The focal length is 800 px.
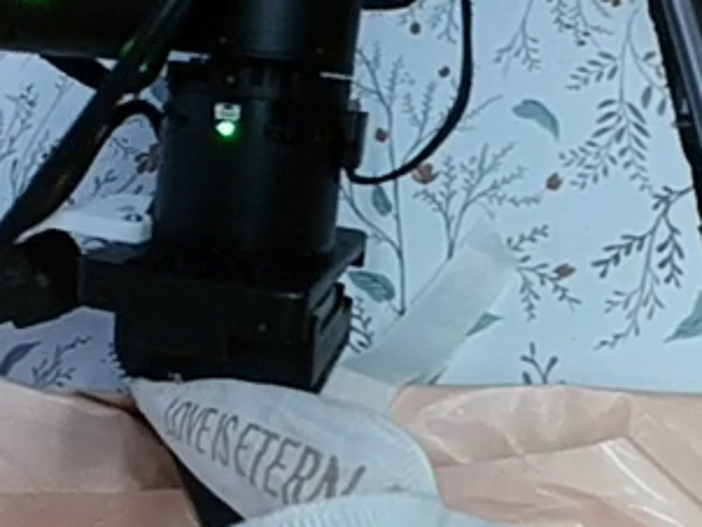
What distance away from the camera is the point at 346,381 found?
0.285 meters

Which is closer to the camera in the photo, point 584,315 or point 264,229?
point 264,229

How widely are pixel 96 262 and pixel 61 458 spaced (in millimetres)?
91

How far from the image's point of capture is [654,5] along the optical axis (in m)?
0.378

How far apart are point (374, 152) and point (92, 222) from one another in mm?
143

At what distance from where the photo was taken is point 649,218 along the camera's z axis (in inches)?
12.26

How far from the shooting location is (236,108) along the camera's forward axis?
208 mm

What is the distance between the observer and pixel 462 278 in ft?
1.043

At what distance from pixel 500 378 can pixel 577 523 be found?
8.6cm

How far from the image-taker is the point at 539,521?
0.216 metres

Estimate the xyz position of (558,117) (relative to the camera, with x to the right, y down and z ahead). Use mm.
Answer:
(94, -66, 348)

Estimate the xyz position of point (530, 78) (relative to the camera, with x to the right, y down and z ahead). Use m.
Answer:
(0.085, -0.088, 0.363)

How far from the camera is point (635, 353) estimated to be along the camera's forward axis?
0.935 ft

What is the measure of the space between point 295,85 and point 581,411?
0.146 meters

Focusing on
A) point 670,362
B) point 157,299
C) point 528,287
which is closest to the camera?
point 157,299

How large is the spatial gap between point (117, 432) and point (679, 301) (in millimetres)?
214

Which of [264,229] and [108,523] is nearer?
[264,229]

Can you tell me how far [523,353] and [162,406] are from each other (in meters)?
0.151

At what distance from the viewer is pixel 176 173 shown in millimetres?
219

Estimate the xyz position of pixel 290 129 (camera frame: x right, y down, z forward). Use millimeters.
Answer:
(-17, -36, 213)

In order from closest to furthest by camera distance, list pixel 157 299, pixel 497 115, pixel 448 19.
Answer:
pixel 157 299
pixel 497 115
pixel 448 19

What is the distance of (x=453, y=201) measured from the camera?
0.338m
